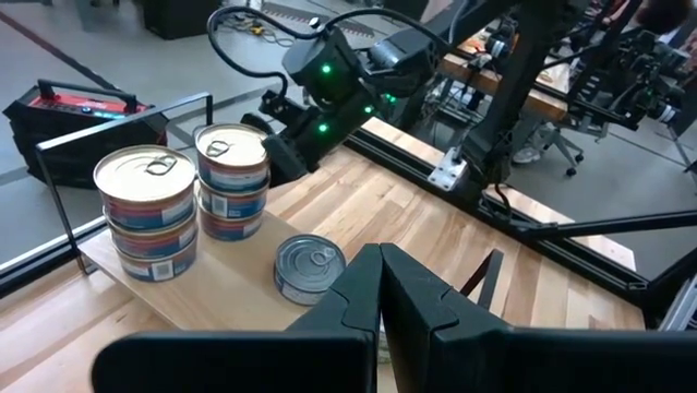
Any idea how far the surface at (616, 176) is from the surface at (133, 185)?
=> ~143.6 inches
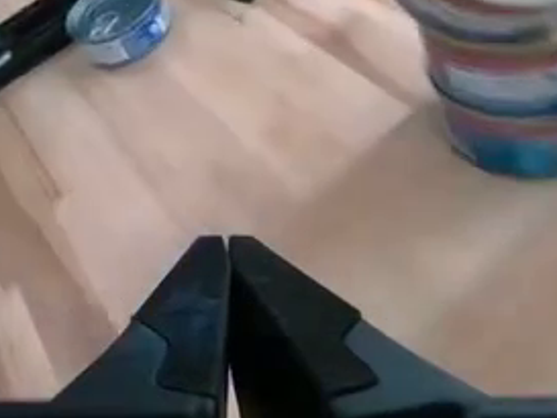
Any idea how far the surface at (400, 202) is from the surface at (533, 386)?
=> ~3.9 inches
